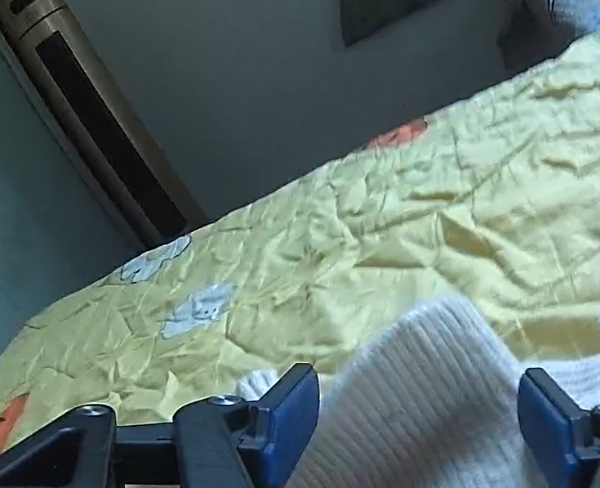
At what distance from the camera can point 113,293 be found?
2.181 ft

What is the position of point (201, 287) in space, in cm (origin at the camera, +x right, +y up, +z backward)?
(-8.5, -3.7, -51.8)

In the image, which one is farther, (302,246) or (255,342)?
(302,246)

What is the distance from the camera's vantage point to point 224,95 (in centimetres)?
141.8

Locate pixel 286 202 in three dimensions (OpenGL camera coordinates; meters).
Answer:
(-0.013, 0.039, -0.578)

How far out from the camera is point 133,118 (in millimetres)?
1323

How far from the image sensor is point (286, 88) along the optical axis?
1.384 m

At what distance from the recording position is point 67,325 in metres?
0.665

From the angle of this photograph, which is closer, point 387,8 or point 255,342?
point 255,342

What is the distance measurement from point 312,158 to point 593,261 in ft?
3.987

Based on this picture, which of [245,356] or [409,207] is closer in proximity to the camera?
[245,356]

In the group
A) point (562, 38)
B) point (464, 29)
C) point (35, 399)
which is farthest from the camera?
point (464, 29)

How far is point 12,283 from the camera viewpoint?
1.217m

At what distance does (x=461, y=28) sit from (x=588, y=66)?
2.851ft

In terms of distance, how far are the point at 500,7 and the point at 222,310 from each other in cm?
104.9

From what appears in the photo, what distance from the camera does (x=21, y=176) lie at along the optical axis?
53.32 inches

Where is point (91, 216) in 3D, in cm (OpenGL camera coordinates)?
(-55.2, 6.9, -153.6)

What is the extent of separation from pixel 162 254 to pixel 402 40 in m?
0.850

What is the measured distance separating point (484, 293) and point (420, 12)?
1.108 meters

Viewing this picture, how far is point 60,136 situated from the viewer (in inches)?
60.09

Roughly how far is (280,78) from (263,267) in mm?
987

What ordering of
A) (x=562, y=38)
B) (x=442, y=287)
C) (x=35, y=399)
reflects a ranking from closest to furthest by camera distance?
1. (x=442, y=287)
2. (x=35, y=399)
3. (x=562, y=38)

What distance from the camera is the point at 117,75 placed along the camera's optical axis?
4.639 feet
